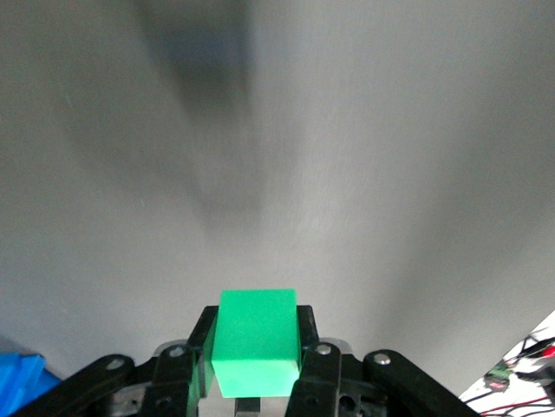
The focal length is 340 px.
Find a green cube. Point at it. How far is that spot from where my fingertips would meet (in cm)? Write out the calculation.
Where the fingertips would meet: pixel (259, 339), depth: about 16.4 cm
Green cube: pixel (256, 340), depth: about 13.6 cm
Forward = object depth - fingertip depth = 13.6 - 16.4 = -2.8 cm
Right of the fingertips: about 0.1 cm
Down from the fingertips: about -1.0 cm
Total distance = sqrt(forward^2 + right^2 + down^2) = sqrt((-2.8)^2 + 0.1^2 + (-1.0)^2) = 3.0 cm
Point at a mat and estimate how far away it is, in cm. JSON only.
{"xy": [363, 174], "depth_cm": 23.1}
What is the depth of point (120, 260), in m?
0.285
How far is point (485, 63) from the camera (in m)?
0.181
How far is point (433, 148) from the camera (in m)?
0.219
